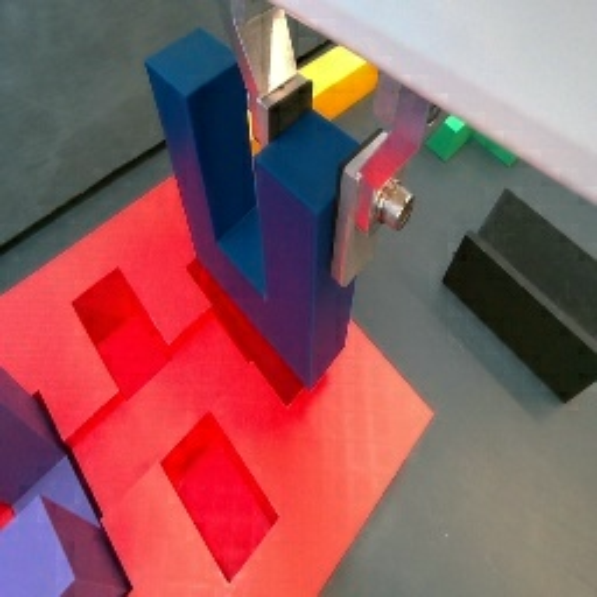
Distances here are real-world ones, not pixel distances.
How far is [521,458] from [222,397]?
22.1 centimetres

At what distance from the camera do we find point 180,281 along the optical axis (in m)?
0.249

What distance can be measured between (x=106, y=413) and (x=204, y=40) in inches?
6.43

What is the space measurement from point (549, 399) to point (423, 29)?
11.88 inches

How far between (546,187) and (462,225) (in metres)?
0.118

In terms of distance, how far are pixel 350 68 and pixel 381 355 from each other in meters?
0.276

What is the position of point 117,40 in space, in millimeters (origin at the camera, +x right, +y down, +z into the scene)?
(-165, -185, 343)

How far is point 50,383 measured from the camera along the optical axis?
0.699 feet

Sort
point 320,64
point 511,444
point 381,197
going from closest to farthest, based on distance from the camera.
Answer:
point 381,197 < point 511,444 < point 320,64

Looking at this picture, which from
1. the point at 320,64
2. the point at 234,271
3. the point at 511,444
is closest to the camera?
the point at 234,271

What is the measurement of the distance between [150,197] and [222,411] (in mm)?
143

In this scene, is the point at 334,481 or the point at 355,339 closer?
the point at 334,481

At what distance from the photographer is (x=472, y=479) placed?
258 mm

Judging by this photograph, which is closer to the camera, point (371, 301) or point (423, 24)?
point (423, 24)

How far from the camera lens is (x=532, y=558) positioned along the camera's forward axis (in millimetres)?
239

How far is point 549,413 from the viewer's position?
283mm

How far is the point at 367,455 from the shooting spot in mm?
207

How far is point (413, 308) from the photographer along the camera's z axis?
1.039 feet

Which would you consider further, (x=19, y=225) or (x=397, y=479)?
(x=19, y=225)

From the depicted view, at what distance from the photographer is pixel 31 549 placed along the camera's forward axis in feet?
0.428

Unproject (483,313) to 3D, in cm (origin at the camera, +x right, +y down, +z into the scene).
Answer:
(16.4, 0.8, 31.0)

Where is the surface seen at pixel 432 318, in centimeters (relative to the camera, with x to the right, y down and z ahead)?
(12.2, 1.1, 31.4)

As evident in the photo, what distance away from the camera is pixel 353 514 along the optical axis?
19.4cm
